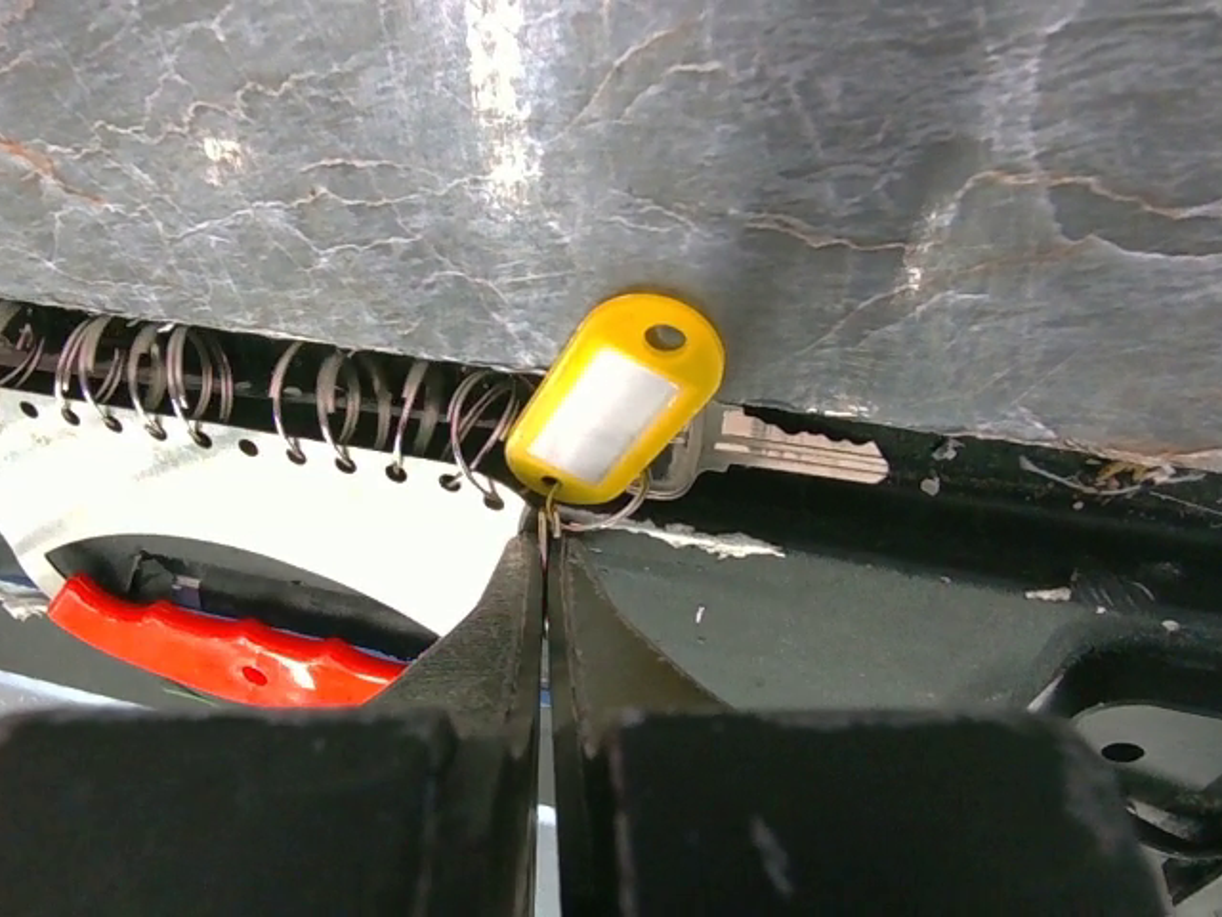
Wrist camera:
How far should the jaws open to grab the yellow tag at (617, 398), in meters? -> 0.02 meters.
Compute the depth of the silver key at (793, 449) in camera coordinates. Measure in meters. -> 0.14 meters.
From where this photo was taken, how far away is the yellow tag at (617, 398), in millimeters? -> 122 millimeters.
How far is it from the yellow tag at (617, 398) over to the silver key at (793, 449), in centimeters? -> 4 centimeters.
